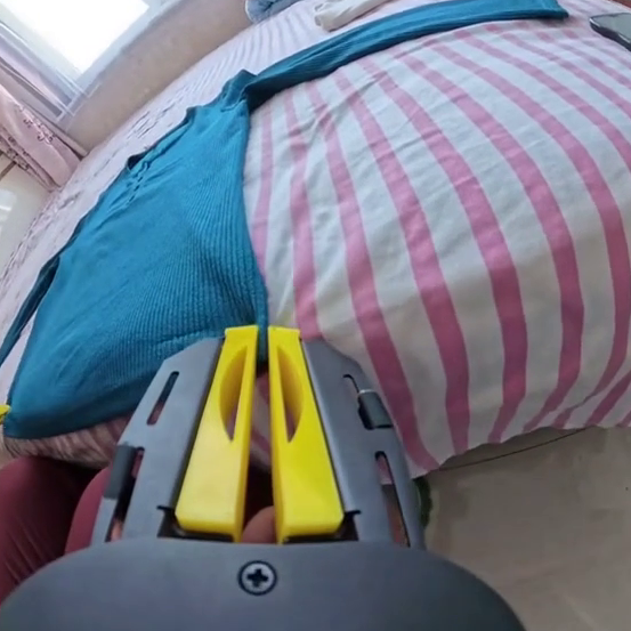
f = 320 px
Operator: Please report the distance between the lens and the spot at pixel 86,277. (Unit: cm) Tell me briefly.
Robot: Its depth is about 37.3 cm.
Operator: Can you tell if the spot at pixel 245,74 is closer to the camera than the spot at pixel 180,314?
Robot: Nope
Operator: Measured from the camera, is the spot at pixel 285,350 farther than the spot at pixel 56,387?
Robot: Nope
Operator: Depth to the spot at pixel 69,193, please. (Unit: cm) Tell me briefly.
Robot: It's about 116.1 cm away.
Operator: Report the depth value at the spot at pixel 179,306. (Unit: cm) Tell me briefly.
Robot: It's about 21.1 cm away.
